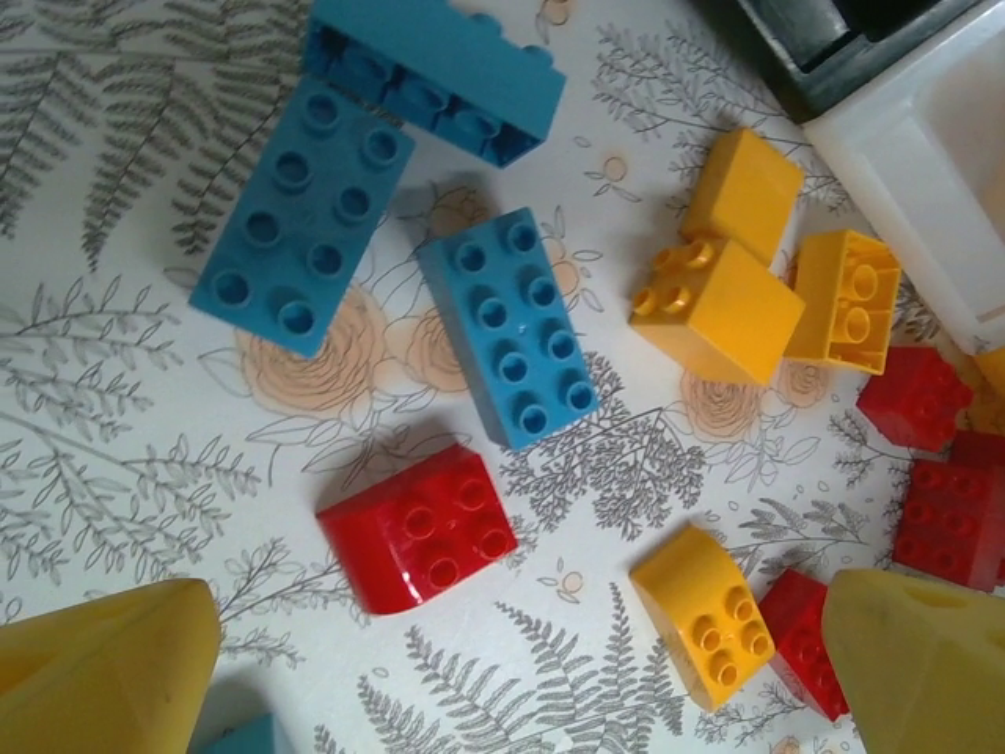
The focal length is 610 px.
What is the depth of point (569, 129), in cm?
19.7
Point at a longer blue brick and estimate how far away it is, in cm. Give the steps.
Pixel: (316, 197)
Edge pixels: (250, 332), (359, 109)
Size in the image = sqrt((359 - 250)^2 + (332 - 109)^2) = 248 px
Actual size: about 6.2 cm
Distance = focal length * actual size / size in the image = 610 * 6.2 / 248 = 15.2 cm
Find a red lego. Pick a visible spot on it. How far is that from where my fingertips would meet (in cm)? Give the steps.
Where the fingertips would meet: at (519, 601), depth: about 9.4 cm
Red lego: at (424, 530), depth: about 16.4 cm
Ahead = object depth - fingertip depth = 16.4 - 9.4 = 7.0 cm
Right of the fingertips: about -2.4 cm
Down from the fingertips: about 0.6 cm
Distance = sqrt(ahead^2 + right^2 + down^2) = sqrt(7.0^2 + (-2.4)^2 + 0.6^2) = 7.4 cm
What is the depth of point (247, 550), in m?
0.168
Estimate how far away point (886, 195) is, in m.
0.203
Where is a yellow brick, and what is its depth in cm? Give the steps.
Pixel: (699, 603)
Edge pixels: (668, 542), (742, 685)
Size in the image = sqrt((742 - 668)^2 + (685 - 542)^2) = 161 px
Actual size: about 5.4 cm
Distance = focal length * actual size / size in the image = 610 * 5.4 / 161 = 20.5 cm
